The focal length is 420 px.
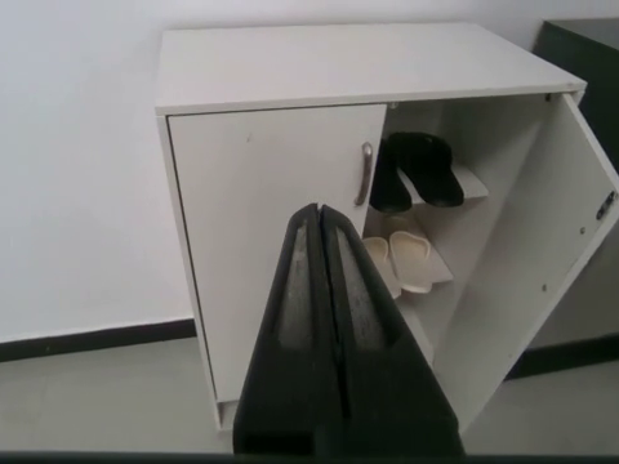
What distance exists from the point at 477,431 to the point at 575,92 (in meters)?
0.819

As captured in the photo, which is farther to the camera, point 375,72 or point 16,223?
point 16,223

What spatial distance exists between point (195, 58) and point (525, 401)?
3.668 feet

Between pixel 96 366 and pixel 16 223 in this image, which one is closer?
pixel 16 223

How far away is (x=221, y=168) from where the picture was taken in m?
0.464

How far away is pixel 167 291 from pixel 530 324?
74.8 cm

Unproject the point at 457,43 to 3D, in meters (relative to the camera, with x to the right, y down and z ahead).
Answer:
(0.216, -0.278, 0.636)

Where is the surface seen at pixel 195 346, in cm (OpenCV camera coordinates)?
(-29.5, 29.4, 107.1)

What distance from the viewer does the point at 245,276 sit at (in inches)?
23.30

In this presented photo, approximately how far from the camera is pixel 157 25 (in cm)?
62.2

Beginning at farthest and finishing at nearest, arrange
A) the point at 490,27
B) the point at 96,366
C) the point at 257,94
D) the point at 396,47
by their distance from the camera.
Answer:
the point at 96,366 > the point at 490,27 > the point at 396,47 > the point at 257,94

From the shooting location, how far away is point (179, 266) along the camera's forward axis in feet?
3.083

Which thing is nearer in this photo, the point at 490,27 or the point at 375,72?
the point at 375,72

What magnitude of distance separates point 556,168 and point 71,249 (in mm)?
862

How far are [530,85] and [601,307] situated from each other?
701 mm

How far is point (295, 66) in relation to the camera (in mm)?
516

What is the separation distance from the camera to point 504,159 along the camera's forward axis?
678 millimetres

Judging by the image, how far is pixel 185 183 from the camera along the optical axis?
46.1 centimetres

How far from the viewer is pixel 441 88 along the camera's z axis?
1.623ft

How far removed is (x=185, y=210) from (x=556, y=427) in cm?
108.4

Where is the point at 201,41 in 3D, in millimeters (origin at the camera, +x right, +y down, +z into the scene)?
(-150, -264, 580)

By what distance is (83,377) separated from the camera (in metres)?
0.985

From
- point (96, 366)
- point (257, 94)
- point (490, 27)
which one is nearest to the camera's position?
point (257, 94)
